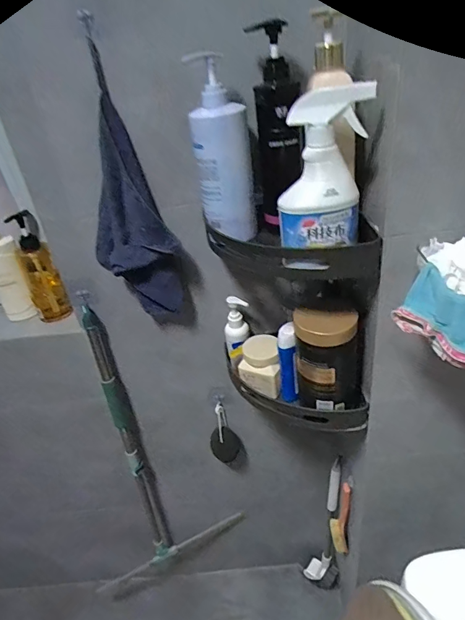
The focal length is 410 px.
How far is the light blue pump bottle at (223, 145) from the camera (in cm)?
56.5
